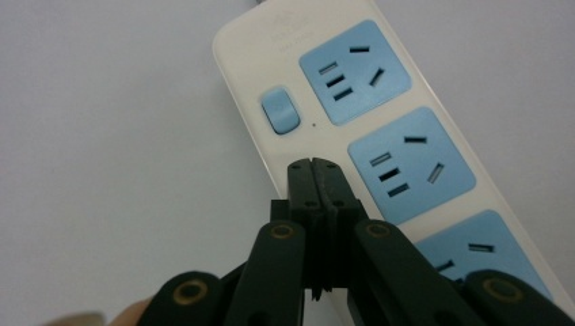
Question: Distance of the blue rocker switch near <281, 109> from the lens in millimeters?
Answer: Measured from the camera, the blue rocker switch near <281, 109> is 118 millimeters away.

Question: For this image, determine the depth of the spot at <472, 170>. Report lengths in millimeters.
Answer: From the look of it, the spot at <472, 170> is 103 millimeters from the camera.

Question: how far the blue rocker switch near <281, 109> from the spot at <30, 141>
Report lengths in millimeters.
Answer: distance from the blue rocker switch near <281, 109> to the spot at <30, 141> is roughly 165 millimeters

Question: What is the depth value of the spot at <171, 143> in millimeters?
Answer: Along the camera's viewing axis, the spot at <171, 143> is 160 millimeters out.

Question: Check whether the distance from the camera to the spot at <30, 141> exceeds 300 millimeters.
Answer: Nope

